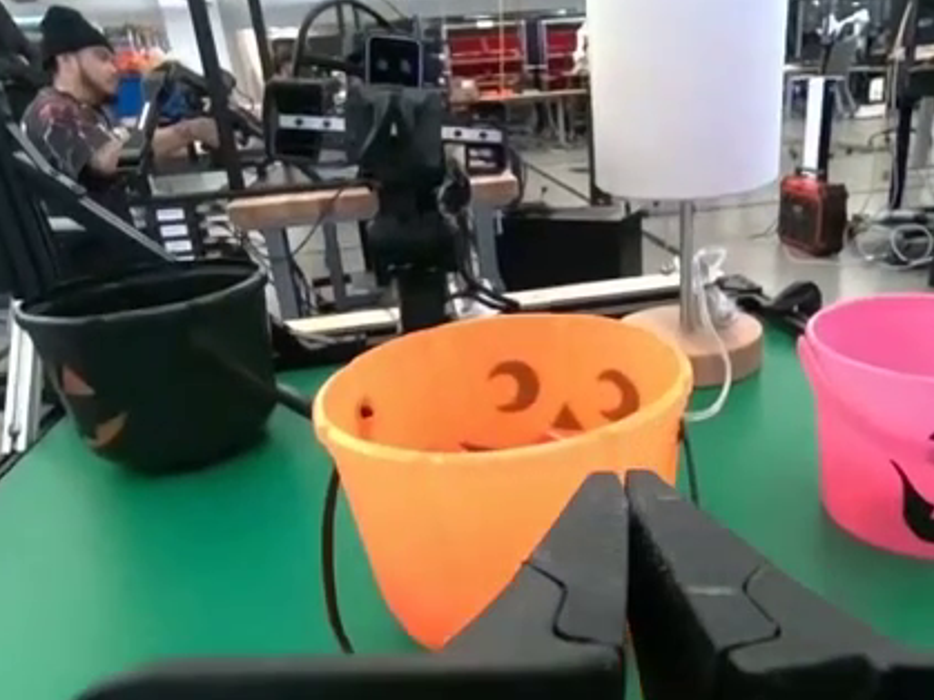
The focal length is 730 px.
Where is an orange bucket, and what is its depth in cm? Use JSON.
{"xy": [493, 406], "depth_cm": 42.0}
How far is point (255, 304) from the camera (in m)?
0.554
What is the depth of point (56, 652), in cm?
38.7
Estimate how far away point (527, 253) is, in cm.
258.3
